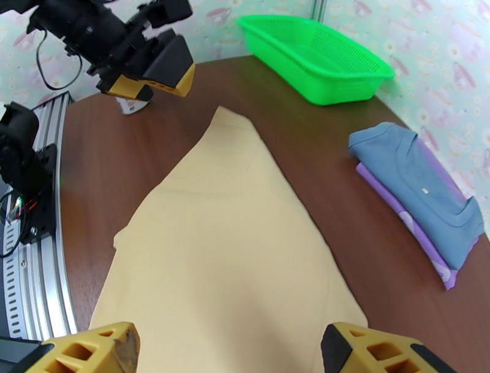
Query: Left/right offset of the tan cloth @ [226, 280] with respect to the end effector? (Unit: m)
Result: Maybe 0.013 m left.
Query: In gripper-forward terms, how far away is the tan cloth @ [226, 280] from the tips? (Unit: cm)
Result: Close to 14.5 cm.
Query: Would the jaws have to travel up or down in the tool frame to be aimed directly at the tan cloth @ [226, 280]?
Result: Go down.
